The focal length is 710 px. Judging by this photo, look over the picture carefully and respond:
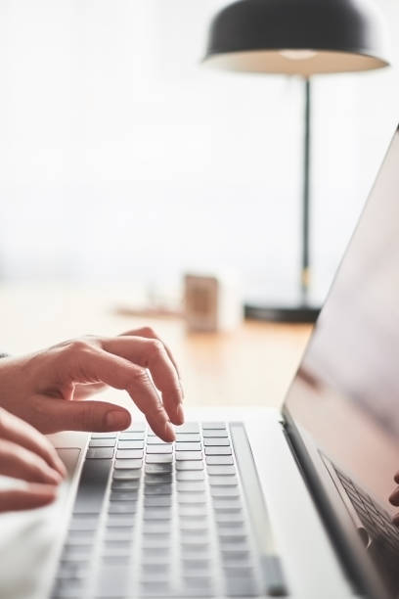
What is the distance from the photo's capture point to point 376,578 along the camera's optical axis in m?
0.40

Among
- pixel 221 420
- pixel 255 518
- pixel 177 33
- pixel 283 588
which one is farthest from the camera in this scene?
pixel 177 33

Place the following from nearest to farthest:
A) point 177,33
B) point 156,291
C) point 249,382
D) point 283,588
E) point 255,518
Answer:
point 283,588 → point 255,518 → point 249,382 → point 156,291 → point 177,33

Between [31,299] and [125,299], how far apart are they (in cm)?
20

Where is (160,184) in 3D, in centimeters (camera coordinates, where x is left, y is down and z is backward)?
(11, -32, -200)

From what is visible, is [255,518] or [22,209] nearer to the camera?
[255,518]

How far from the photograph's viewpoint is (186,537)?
450 mm

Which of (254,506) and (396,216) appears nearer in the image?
(254,506)

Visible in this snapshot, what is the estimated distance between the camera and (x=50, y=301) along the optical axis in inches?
57.2

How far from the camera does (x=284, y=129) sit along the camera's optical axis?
1.91m

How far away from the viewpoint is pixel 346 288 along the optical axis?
0.73 meters

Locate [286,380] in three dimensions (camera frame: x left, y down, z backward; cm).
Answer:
(-12, 11, -95)

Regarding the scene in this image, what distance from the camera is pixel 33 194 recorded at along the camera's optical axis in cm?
202

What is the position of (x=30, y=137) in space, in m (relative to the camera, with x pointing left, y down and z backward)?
(0.47, -0.45, -2.00)

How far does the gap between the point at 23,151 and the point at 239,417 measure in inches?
58.1

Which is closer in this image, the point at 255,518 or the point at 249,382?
the point at 255,518

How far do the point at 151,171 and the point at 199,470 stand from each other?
1.51 m

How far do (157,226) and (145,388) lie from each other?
4.73 ft

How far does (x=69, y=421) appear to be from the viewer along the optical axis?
0.61 m

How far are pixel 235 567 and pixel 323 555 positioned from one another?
0.20 feet

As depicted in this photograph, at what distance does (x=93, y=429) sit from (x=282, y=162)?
1.45 metres

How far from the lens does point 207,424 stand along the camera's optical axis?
0.70m

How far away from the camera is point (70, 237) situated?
2037 millimetres
